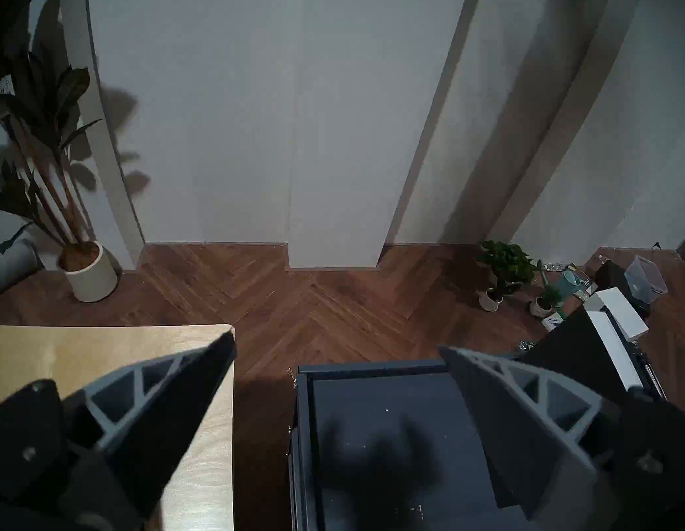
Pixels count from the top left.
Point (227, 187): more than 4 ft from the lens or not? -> yes
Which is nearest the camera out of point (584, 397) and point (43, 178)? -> Point (584, 397), I think.
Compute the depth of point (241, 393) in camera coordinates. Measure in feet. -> 4.1 ft, roughly.
